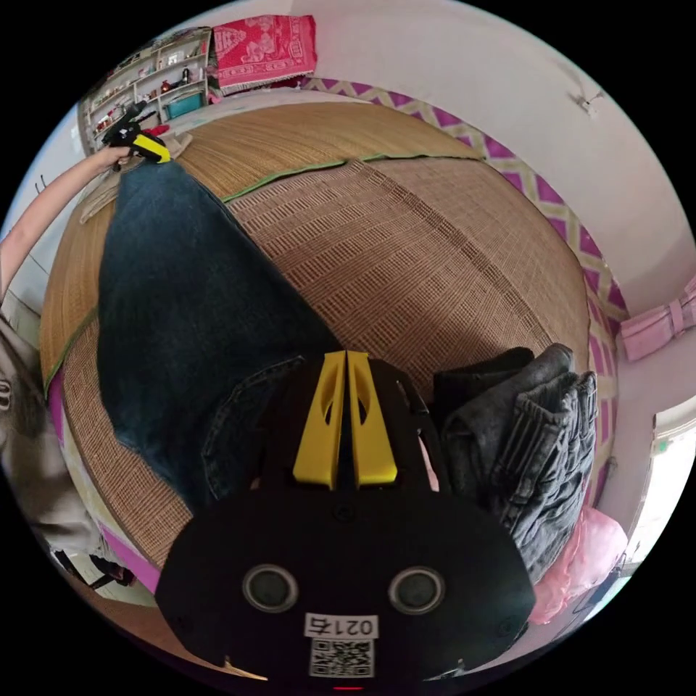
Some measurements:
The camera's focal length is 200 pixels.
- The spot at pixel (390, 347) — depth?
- 11.8 inches.
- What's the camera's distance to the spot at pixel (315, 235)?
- 13.2 inches.
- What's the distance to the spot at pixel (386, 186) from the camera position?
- 17.1 inches.
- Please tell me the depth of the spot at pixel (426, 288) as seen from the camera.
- 13.7 inches.
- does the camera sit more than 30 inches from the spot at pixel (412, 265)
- Nope.
